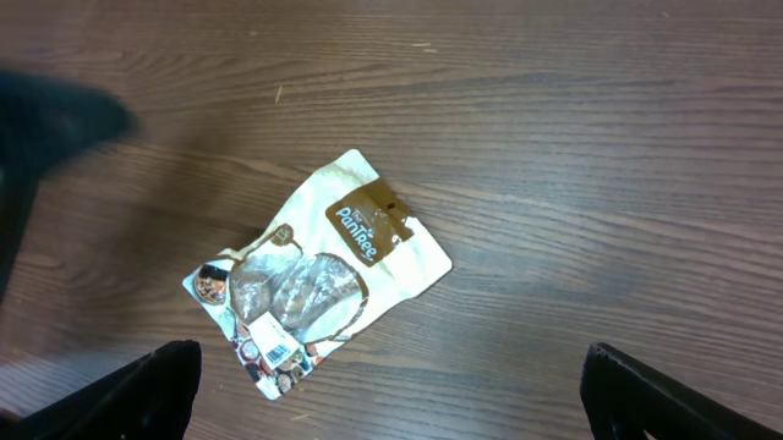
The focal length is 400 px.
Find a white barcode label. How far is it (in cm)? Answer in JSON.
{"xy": [275, 342], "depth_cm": 38.5}
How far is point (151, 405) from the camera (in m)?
0.078
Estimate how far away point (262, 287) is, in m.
0.385
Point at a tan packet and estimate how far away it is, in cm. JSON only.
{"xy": [346, 257], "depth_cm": 37.0}
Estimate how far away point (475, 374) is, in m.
0.350
